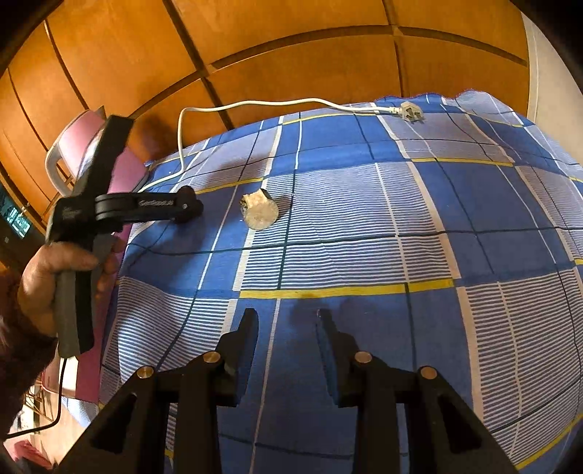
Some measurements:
Query: what depth is the cut stub @ (x=259, y=211) at
Options: 115 millimetres | 196 millimetres
Result: 196 millimetres
Query: Could you estimate how far the blue checked cloth @ (x=438, y=234) is from the camera?
Options: 149 millimetres | 70 millimetres
Result: 149 millimetres
Query: Planning a pinch grasp on the cut stub @ (x=259, y=211): how wide is it?
Options: 57 millimetres | 32 millimetres
Result: 32 millimetres
Query: So how far is the blue checked cloth @ (x=438, y=234) from the cut stub @ (x=259, y=211)?
Options: 303 millimetres | 153 millimetres | 425 millimetres | 216 millimetres
Result: 153 millimetres
